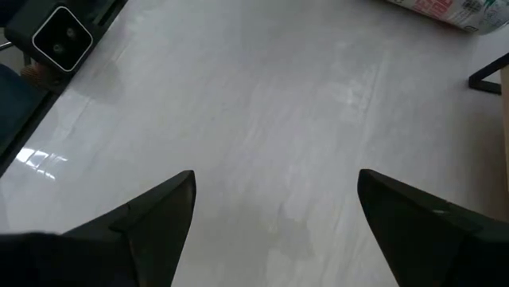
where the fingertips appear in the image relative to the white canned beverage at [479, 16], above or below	below
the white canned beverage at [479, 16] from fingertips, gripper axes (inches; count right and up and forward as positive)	8.0, 3.2, 6.8
